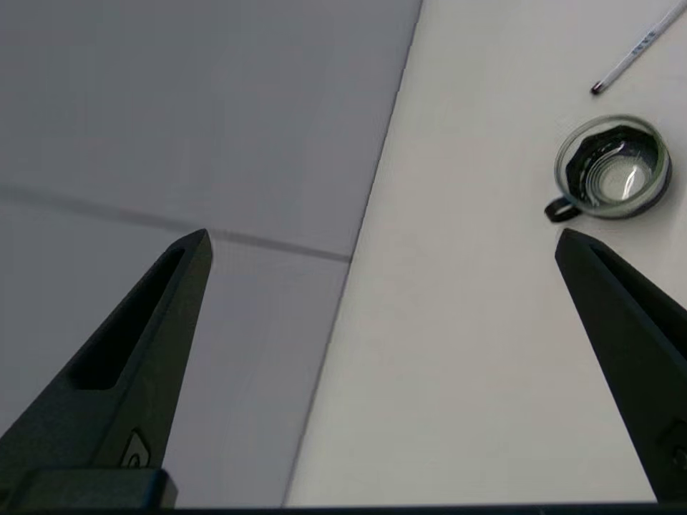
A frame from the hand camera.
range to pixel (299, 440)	0.613 m.
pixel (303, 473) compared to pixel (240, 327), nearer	Pixel (240, 327).
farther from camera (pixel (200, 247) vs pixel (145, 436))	Pixel (200, 247).
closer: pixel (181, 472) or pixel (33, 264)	Pixel (33, 264).
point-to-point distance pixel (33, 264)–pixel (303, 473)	0.414 m.
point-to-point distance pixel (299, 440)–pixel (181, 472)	0.164 m.
